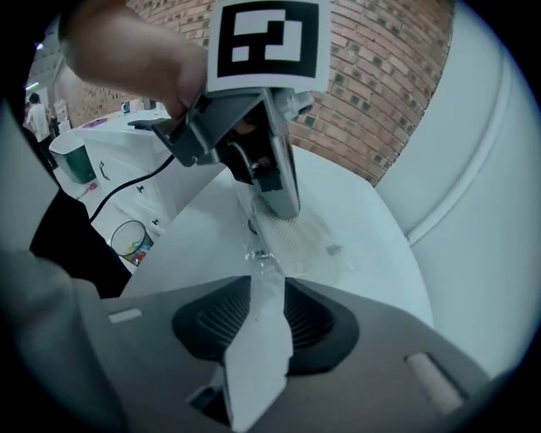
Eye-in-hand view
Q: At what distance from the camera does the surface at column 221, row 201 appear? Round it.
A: 0.19 m
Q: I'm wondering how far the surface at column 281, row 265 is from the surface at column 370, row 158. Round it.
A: 0.76 m
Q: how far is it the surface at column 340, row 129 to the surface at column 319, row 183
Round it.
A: 0.41 m
